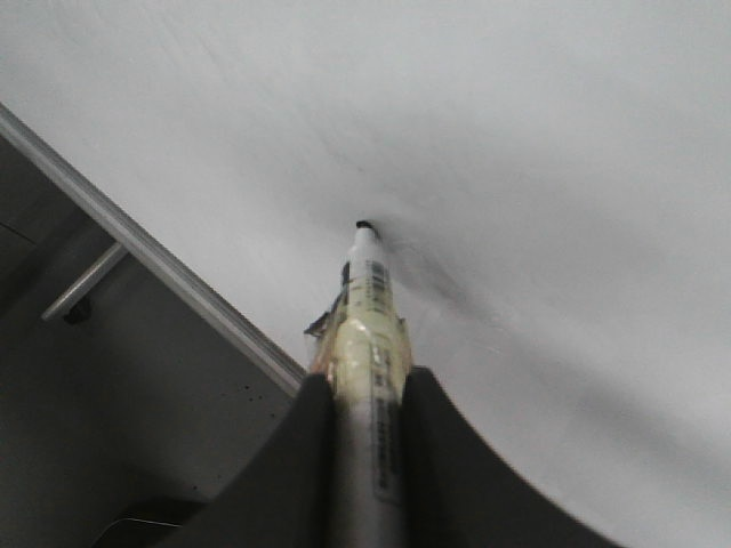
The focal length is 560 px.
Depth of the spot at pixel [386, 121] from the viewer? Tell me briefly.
6.4 inches, roughly.
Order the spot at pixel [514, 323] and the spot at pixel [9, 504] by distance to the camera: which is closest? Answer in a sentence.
The spot at pixel [514, 323] is nearer.
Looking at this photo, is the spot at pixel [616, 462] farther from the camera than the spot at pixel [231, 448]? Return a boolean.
False
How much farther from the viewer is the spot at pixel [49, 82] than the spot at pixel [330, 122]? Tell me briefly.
Something like 3.5 inches.
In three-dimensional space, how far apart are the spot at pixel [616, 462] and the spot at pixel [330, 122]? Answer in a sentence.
They're about 5.3 inches apart.
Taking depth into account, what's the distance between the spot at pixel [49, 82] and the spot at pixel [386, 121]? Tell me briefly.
Around 7.4 inches, point to point.
